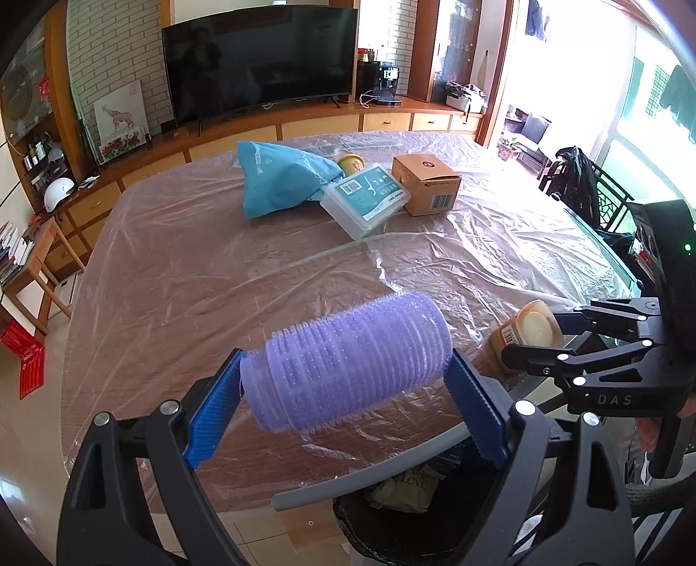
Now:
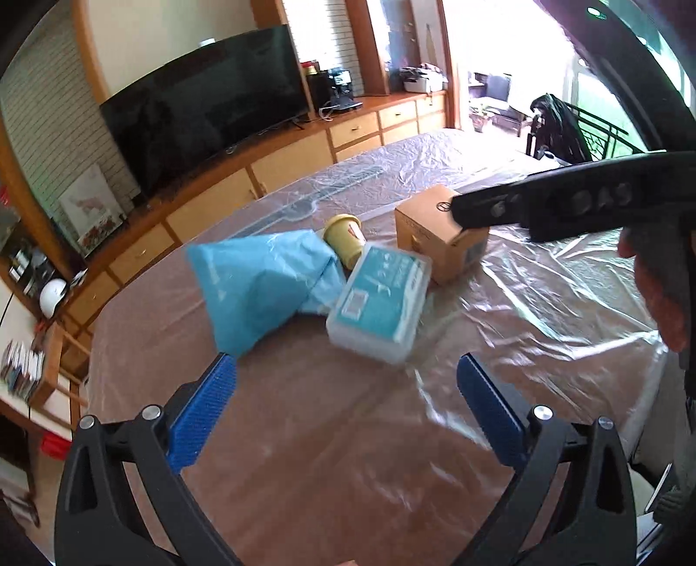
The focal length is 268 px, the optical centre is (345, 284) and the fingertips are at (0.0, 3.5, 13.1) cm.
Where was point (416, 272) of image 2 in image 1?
[397, 194]
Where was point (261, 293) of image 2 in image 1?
[286, 178]
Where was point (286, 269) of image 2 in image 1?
[310, 168]
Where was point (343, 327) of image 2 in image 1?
[337, 193]
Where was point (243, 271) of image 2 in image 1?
[280, 160]
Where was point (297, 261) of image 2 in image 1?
[318, 167]
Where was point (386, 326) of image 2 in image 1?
[363, 208]
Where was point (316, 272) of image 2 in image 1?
[329, 176]
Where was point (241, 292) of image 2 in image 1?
[273, 173]
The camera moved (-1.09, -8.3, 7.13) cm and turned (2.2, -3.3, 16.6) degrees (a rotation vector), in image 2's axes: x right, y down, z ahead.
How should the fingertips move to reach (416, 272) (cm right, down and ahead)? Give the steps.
Match in image 1: (397, 194)
Lens distortion: too large to triangulate
Estimated depth ~ 17.9 cm
Right of the camera ~ 4.9 cm
Down from the camera ~ -0.8 cm
From the fingertips = (right, down, depth) - fingertips = (4.9, -0.8, 17.9) - (0.0, 3.5, 13.1) = (4.9, -4.3, 4.8) cm
Between the fingers? no
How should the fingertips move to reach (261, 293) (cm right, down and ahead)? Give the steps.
Match in image 1: (286, 178)
Lens distortion: too large to triangulate
Estimated depth ~ 17.7 cm
Right of the camera ~ -5.7 cm
Down from the camera ~ 0.6 cm
From the fingertips = (right, down, depth) - fingertips = (-5.7, 0.6, 17.7) - (0.0, 3.5, 13.1) = (-5.7, -2.9, 4.6) cm
Between the fingers? no
